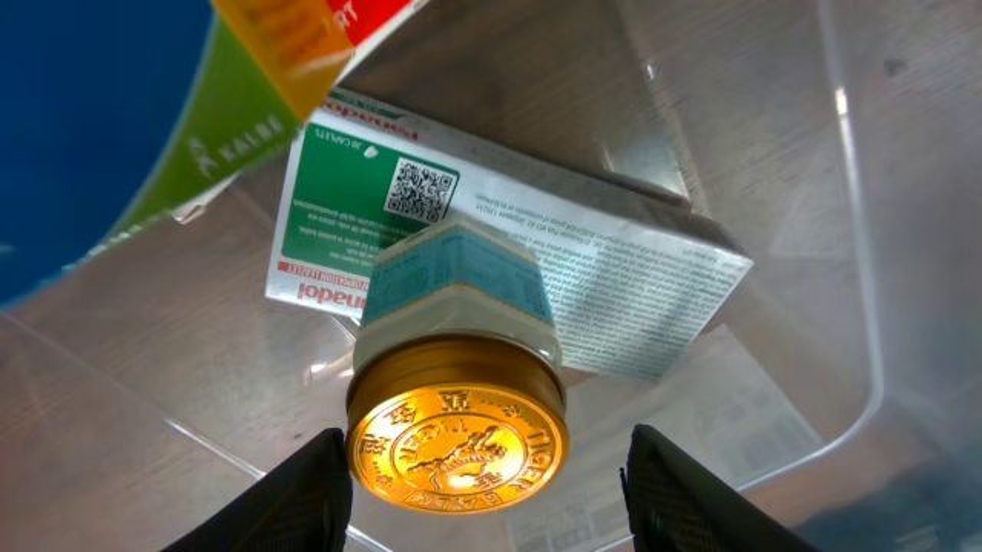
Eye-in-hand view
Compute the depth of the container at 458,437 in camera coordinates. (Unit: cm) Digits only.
8.6

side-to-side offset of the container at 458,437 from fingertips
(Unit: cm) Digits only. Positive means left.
0.6

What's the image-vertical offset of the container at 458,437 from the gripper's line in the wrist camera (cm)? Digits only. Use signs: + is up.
0.9

